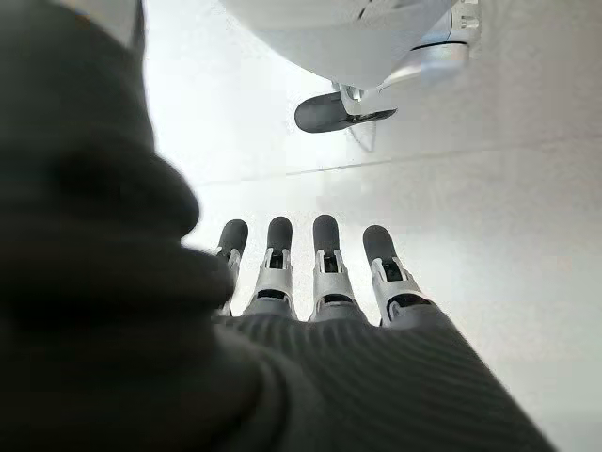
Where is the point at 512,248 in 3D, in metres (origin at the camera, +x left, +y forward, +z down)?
(-0.318, 0.379, 0.026)

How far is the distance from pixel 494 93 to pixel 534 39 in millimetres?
68

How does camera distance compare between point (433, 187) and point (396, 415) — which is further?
point (433, 187)

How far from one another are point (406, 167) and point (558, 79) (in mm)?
188

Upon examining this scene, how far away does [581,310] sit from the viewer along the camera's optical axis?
1.225 feet

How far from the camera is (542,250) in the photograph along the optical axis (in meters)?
0.369

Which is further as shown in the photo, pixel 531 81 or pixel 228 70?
pixel 228 70

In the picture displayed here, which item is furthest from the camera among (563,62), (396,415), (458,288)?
(458,288)

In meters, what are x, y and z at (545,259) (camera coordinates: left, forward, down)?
(-0.358, 0.371, 0.041)

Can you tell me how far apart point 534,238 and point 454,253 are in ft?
0.313

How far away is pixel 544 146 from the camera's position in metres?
0.341

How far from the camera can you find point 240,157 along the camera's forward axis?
1.517ft

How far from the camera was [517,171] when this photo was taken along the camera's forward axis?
355 mm

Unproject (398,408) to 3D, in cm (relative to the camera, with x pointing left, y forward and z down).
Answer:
(-2.4, 5.5, 3.5)

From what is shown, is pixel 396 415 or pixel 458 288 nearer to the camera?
pixel 396 415

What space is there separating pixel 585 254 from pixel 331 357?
1.594ft

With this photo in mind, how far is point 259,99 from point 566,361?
0.598 metres

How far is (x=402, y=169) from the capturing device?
395 mm

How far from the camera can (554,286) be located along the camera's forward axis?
376 mm

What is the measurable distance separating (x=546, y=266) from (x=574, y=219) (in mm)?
68

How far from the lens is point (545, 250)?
14.49 inches

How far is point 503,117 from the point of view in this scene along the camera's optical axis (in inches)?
13.61

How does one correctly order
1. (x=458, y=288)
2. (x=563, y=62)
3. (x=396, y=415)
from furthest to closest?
(x=458, y=288) → (x=563, y=62) → (x=396, y=415)
